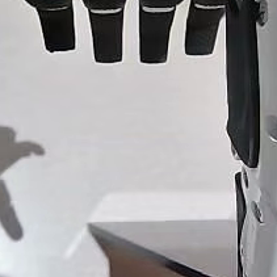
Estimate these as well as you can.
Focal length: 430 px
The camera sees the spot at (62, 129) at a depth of 65.6 cm.
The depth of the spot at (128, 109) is 70.8 cm.
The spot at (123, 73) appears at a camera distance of 72.2 cm.
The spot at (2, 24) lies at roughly 65.6 cm from the camera.
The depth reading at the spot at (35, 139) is 63.6 cm.
